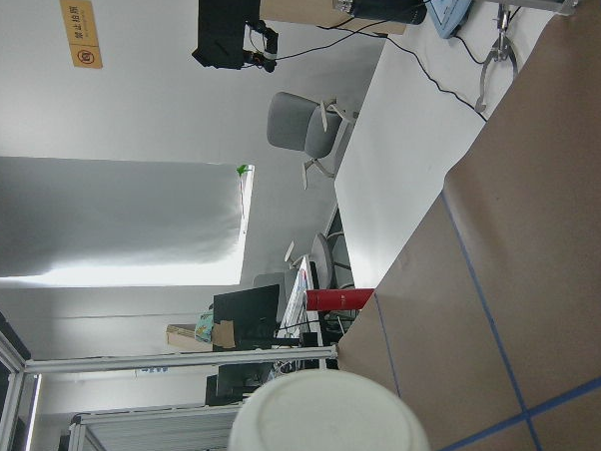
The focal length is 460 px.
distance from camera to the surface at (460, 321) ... 0.789 m
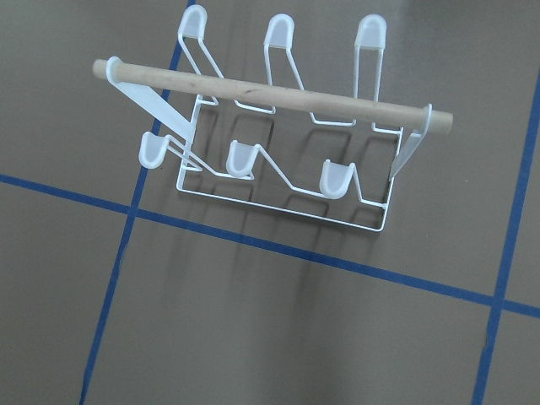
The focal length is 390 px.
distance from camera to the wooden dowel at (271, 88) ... 0.260 m
